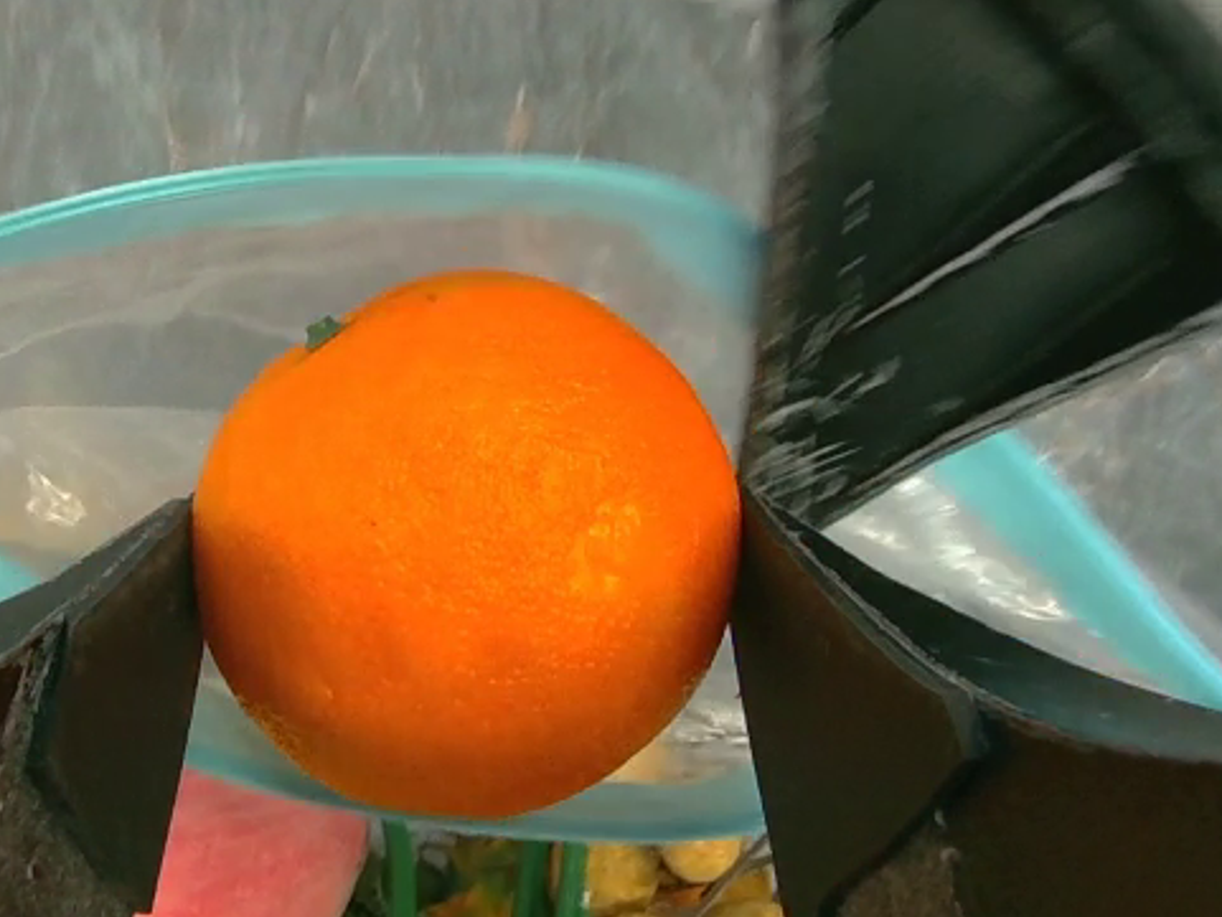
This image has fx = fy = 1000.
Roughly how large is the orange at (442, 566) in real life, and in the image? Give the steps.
Real size ≈ 7.0 cm
Edge pixels: (237, 692), (703, 407)
Size in pixels = √((703 - 237)² + (692 - 407)²) = 546 px
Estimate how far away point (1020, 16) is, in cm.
11.4
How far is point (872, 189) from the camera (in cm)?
13.2
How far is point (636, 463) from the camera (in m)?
0.120
